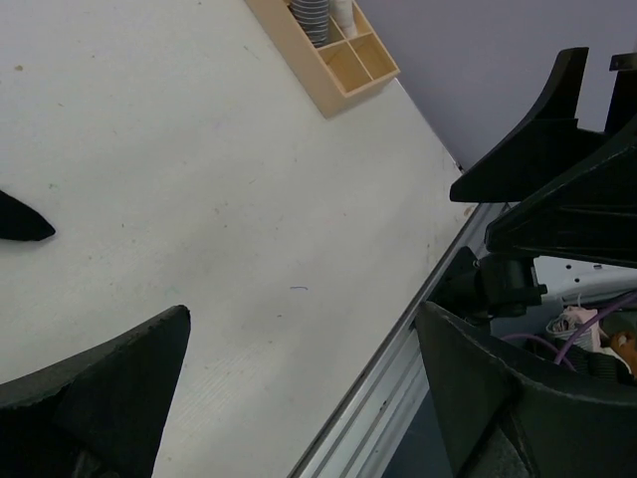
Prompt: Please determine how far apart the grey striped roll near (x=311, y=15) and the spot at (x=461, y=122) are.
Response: Close to 37.1 cm.

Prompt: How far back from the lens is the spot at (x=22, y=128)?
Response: Depth: 36.4 cm.

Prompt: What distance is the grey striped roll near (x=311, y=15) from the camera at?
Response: It's 54.3 cm away.

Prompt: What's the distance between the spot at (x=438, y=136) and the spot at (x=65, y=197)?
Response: Just about 67.6 cm.

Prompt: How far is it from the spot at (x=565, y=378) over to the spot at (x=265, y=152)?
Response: The distance is about 47.6 cm.

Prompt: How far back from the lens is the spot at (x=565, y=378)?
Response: Maybe 7.7 cm.

